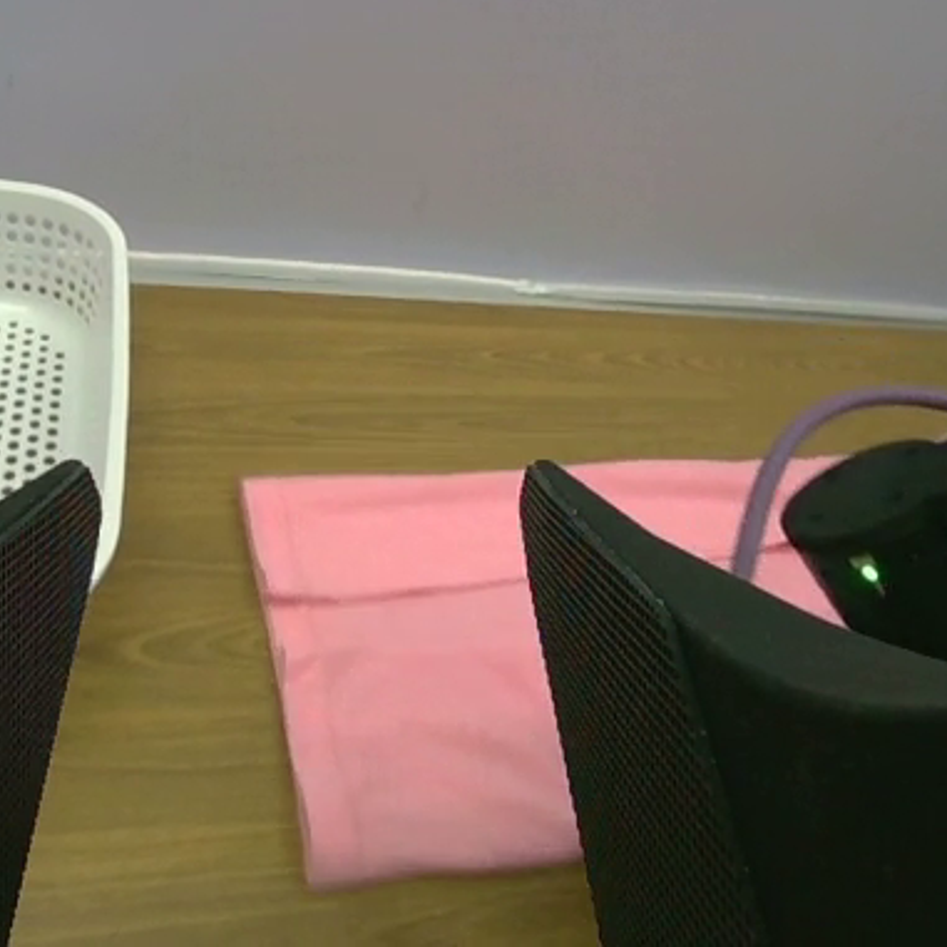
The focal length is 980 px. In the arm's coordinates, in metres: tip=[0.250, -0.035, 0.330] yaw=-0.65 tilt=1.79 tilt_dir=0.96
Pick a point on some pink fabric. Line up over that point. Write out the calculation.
Pink fabric: pixel (418, 717)
Where the gripper would land: below the picture
Error right in the picture ~ 0.100 m
Error up in the picture ~ 0.164 m
Picture right, in the arm's axes = (cos(yaw), sin(yaw)) = (cos(-0.65), sin(-0.65)) = (0.796, -0.605)
Picture up, in the arm's axes = (-sin(yaw), cos(yaw)) = (0.605, 0.796)
Move = error right * picture right + error up * picture up = 0.100 * (0.796, -0.605) + 0.164 * (0.605, 0.796) = (0.179, 0.070) m
New position = tip + move = (0.250, -0.035) + (0.179, 0.070) = (0.429, 0.035) m
Distance to move = sqrt(0.179**2 + 0.070**2) = 0.192 m
Lined up before moving (within 0.02 m)? 0.192 >= 0.02, so no
